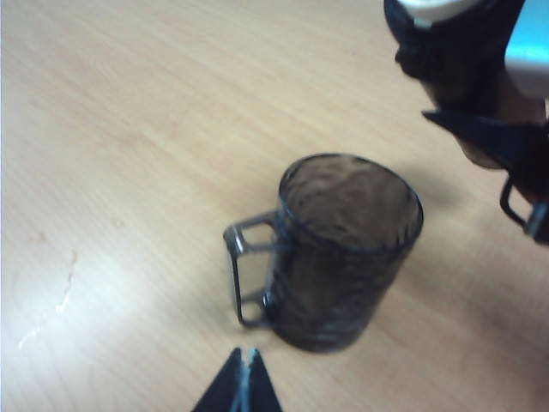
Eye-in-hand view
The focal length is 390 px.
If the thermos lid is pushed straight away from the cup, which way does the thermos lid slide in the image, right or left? Right
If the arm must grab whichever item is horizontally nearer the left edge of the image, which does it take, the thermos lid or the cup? The cup
